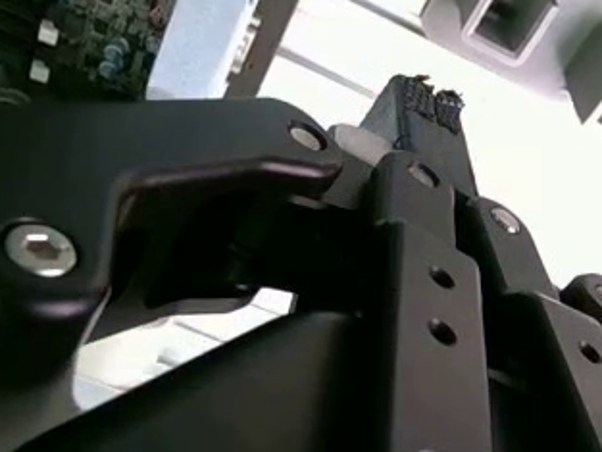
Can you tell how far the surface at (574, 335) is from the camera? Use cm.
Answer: roughly 10.2 cm
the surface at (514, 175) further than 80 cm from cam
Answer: nope
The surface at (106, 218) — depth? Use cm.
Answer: roughly 8.4 cm
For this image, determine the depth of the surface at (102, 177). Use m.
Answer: roughly 0.089 m
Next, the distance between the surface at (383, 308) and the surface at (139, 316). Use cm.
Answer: roughly 3.5 cm
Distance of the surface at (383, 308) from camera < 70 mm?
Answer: nope
